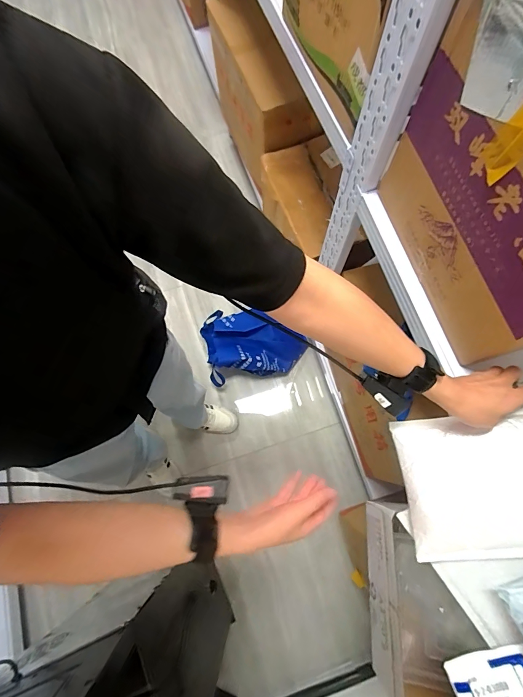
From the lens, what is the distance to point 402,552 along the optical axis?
0.67m

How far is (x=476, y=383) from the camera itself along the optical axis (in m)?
0.47

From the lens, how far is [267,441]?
144.9 cm

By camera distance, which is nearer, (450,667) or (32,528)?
(32,528)

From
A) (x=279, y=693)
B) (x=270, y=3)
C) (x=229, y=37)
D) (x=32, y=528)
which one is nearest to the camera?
(x=32, y=528)

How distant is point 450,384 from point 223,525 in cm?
33.9

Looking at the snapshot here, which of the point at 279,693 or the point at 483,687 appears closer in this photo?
the point at 483,687

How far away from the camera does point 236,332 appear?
136.2 cm

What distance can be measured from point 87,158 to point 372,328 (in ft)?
1.02

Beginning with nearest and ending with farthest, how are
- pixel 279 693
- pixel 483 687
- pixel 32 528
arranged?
1. pixel 32 528
2. pixel 483 687
3. pixel 279 693

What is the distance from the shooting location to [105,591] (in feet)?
3.44

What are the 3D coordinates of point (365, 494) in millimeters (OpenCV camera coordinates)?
(406, 569, 1358)

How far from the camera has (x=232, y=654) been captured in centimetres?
121.8

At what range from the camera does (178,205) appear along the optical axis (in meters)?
0.25

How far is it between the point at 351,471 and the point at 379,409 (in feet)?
1.85

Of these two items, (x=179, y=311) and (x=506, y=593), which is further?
(x=179, y=311)

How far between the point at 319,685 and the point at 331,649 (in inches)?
4.13

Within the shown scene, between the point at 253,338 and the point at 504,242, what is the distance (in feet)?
3.44

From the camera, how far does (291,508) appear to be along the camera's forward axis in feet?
1.51

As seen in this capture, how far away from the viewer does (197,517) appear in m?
0.43

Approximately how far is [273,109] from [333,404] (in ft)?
3.68

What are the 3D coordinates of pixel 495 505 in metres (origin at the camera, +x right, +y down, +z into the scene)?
(0.328, 0.221, 0.489)

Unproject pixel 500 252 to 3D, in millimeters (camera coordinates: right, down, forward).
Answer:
(282, -114, 412)
